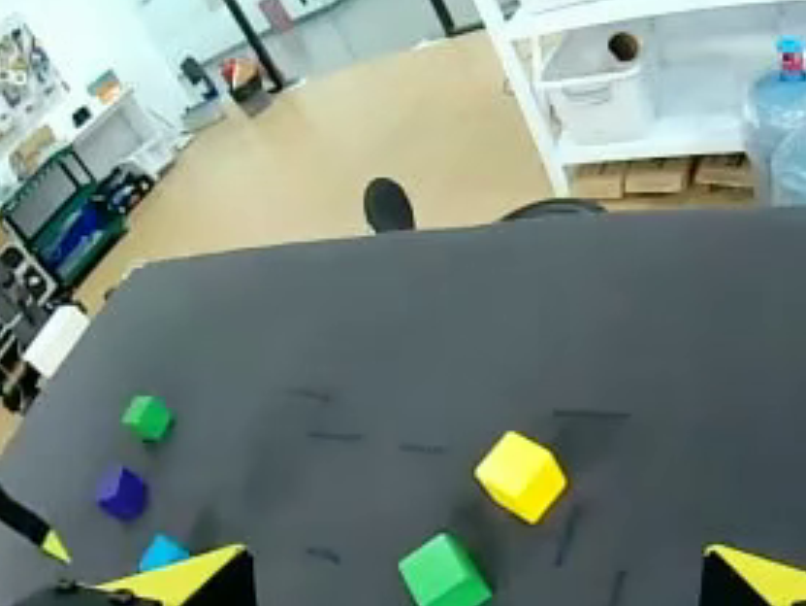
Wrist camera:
Answer: to be horizontally centred in the photo, the small purple cube near (120, 493) moves right.
In the image, the small purple cube near (120, 493) is, relative to the yellow cube near (522, 476), on the left.
The side of the image the green cube near (443, 581) must move toward to reach the small purple cube near (120, 493) is the left.
Pushing the small purple cube near (120, 493) to the green cube near (443, 581) moves it, in depth from the camera, closer
Sliding the yellow cube near (522, 476) over to the green cube near (443, 581) would move it in the image in this vertical direction: down.
